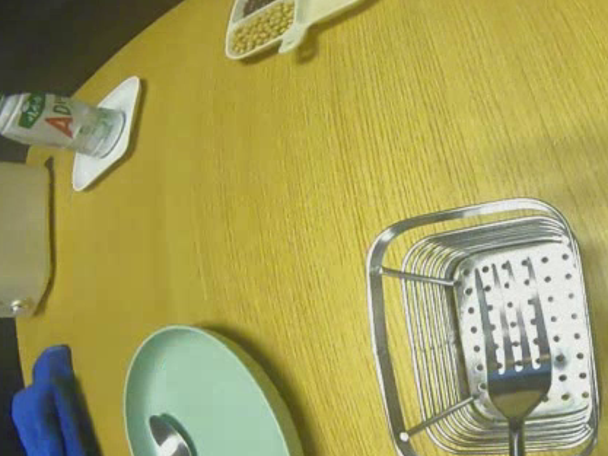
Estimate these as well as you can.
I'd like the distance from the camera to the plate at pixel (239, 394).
37.0 cm
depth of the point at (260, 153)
38.7 cm
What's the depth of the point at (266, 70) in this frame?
40.3 cm
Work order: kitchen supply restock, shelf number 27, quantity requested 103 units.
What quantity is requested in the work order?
103 units
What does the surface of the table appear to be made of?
Wood or a wood-grain material
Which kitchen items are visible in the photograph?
The photograph shows a metal basket, a slotted utensil, a green plate, a spoon, a labelled container on a white dish, and a divided tray holding small round items.
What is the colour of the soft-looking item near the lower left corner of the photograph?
Blue
